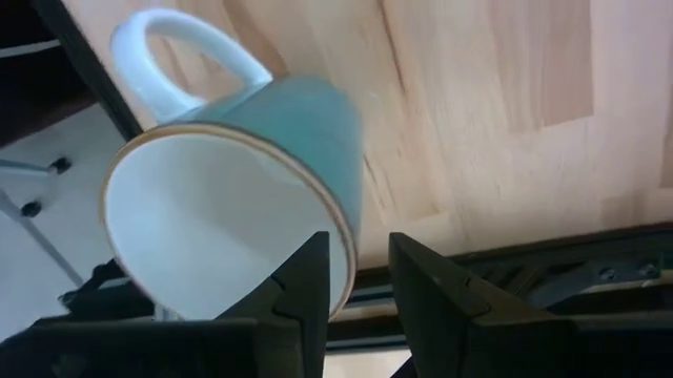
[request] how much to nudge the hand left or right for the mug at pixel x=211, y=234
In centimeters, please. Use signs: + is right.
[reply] -5.9
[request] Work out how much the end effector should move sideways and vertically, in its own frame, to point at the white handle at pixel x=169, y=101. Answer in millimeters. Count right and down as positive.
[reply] [-67, -43]
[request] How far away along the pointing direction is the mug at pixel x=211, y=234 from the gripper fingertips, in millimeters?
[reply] 24
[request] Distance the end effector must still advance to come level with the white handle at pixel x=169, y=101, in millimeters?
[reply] 23
